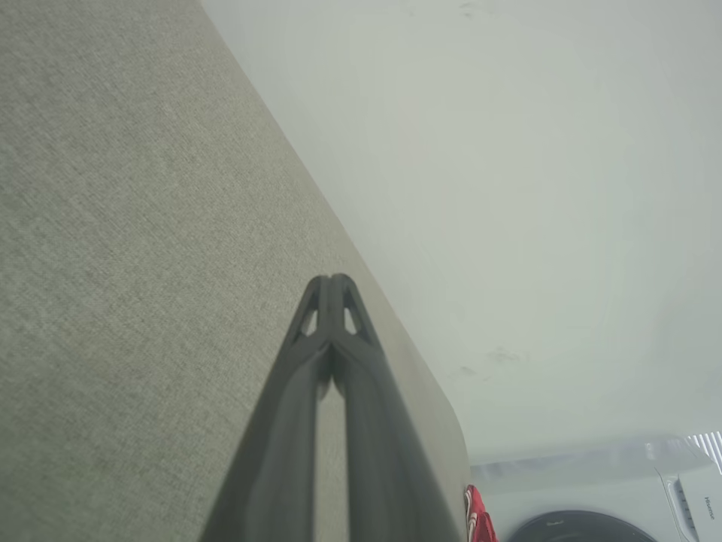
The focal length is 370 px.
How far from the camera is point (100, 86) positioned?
0.640 ft

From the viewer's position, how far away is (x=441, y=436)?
0.557 meters

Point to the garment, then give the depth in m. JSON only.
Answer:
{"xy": [477, 520], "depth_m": 0.558}

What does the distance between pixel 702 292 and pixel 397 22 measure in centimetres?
81.6

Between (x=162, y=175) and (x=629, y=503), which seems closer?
(x=162, y=175)

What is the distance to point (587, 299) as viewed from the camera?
0.805 meters

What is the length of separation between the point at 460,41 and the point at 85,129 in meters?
0.515

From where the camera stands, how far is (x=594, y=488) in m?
1.094

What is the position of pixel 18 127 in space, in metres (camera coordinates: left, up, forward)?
(0.150, 0.063, 0.149)

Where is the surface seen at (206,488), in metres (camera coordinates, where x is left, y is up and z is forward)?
(0.078, -0.110, 0.184)

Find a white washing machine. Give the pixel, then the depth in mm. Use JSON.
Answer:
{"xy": [620, 497], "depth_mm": 1055}

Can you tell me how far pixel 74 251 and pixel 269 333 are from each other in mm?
132

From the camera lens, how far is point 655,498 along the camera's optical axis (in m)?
0.974

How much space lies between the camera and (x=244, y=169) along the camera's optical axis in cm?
30.2

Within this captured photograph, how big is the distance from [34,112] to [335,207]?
0.546 meters

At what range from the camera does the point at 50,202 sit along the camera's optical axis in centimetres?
15.4

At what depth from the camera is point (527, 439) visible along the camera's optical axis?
1.141m

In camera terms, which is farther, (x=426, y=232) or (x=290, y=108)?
(x=426, y=232)

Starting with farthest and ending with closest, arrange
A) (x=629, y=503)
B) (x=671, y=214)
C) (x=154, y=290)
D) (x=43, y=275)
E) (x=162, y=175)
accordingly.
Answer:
(x=629, y=503) → (x=671, y=214) → (x=162, y=175) → (x=154, y=290) → (x=43, y=275)
